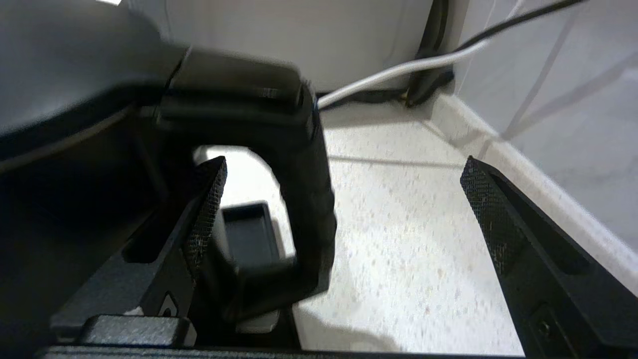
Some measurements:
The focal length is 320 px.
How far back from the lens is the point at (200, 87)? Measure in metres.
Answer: 0.088
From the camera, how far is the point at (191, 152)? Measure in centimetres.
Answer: 10.1
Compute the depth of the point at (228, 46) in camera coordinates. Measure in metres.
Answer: 0.357
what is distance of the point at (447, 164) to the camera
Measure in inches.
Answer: 15.4
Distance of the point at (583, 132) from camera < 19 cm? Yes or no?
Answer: no
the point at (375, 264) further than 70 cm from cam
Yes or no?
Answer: no
